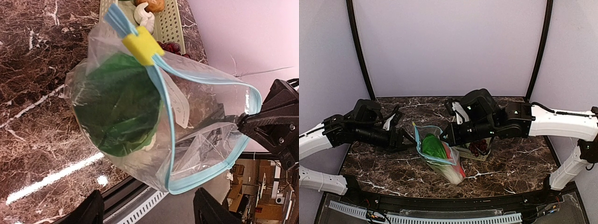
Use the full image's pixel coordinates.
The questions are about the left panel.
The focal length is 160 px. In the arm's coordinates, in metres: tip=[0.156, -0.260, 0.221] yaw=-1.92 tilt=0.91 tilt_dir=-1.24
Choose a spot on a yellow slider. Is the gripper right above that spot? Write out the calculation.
Yellow slider: pixel (140, 44)
Spot straight below the gripper: (61, 154)
Error right in the image ≈ -0.019 m (as if seen from straight overhead; perspective puts the point's pixel right of the landing spot)
Error up in the image ≈ 0.087 m
Image right, in the arm's axes = (cos(yaw), sin(yaw)) = (cos(-1.92), sin(-1.92)) = (-0.342, -0.940)
Image up, in the arm's axes = (-sin(yaw), cos(yaw)) = (0.940, -0.342)
Move = error right × image right + error up × image up = -0.019 × (-0.342, -0.940) + 0.087 × (0.940, -0.342) = (0.088, -0.012) m
Goal = tip + move = (0.156, -0.260) + (0.088, -0.012) = (0.244, -0.272) m
Length of the move = √(0.088² + (-0.012)²) = 0.089 m
Lined up (within 0.02 m)? 0.089 ≥ 0.02, so no
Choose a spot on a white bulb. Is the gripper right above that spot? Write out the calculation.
White bulb: pixel (145, 19)
Spot straight below the gripper: (61, 154)
Error right in the image ≈ 0.158 m
Error up in the image ≈ 0.306 m
Image right, in the arm's axes = (cos(yaw), sin(yaw)) = (cos(-1.92), sin(-1.92)) = (-0.342, -0.940)
Image up, in the arm's axes = (-sin(yaw), cos(yaw)) = (0.940, -0.342)
Move = error right × image right + error up × image up = 0.158 × (-0.342, -0.940) + 0.306 × (0.940, -0.342) = (0.234, -0.253) m
Goal = tip + move = (0.156, -0.260) + (0.234, -0.253) = (0.390, -0.513) m
Length of the move = √(0.234² + (-0.253)²) = 0.345 m
Lined up (within 0.02 m)? 0.345 ≥ 0.02, so no
